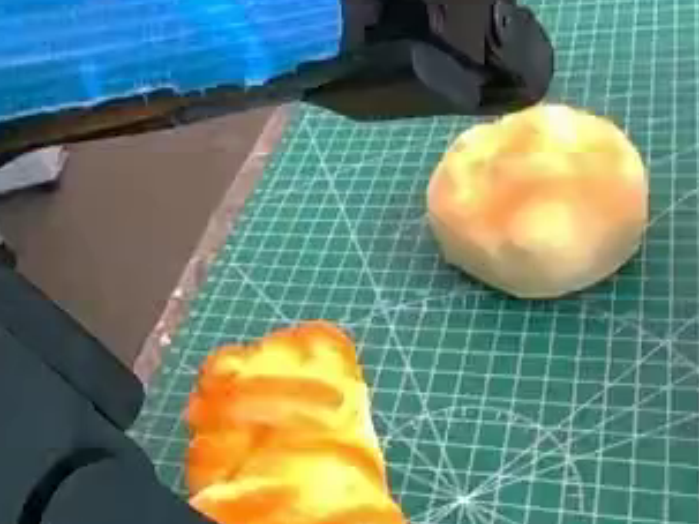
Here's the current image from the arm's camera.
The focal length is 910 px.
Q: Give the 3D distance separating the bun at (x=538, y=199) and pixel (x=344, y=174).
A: Approx. 4.8 inches
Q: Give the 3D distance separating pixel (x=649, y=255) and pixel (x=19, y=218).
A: Approx. 59.4 inches
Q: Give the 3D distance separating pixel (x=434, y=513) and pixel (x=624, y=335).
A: Approx. 3.5 inches
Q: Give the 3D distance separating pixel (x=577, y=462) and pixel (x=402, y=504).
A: Approx. 2.1 inches
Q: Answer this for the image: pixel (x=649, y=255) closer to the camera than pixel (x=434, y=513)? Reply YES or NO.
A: NO
